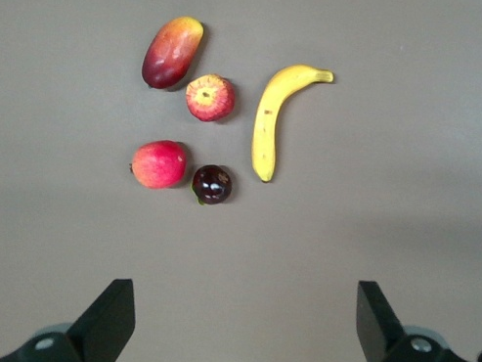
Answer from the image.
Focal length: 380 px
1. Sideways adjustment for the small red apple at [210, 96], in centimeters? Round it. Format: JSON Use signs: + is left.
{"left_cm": 7}
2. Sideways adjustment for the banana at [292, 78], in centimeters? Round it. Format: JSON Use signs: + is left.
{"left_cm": -4}
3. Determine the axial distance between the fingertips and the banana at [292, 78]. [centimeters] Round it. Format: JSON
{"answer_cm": 40}
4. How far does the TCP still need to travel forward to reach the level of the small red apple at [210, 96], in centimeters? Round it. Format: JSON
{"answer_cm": 39}
